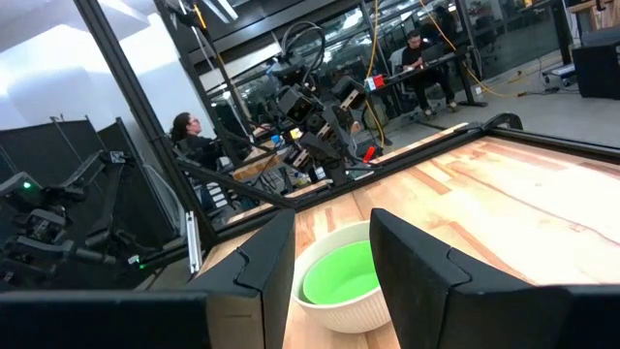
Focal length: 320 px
the surface at (482, 85) depth value: 392.3 cm
the surface at (63, 200) observed depth: 68.5 cm
range to the surface at (432, 166): 71.6 cm
distance from camera to the surface at (513, 150): 61.1 cm
the surface at (298, 268) z distance from camera: 39.8 cm
